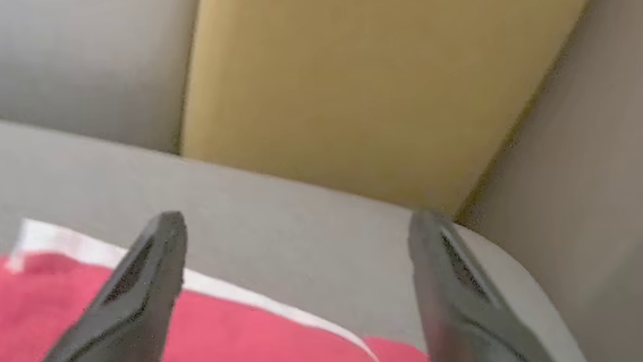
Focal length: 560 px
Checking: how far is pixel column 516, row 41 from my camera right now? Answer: ~47.8 centimeters
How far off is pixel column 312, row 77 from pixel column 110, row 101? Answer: ~20.9 centimeters
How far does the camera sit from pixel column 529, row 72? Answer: ~50.2 centimeters
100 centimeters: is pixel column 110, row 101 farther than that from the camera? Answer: no
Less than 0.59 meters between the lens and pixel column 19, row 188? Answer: yes
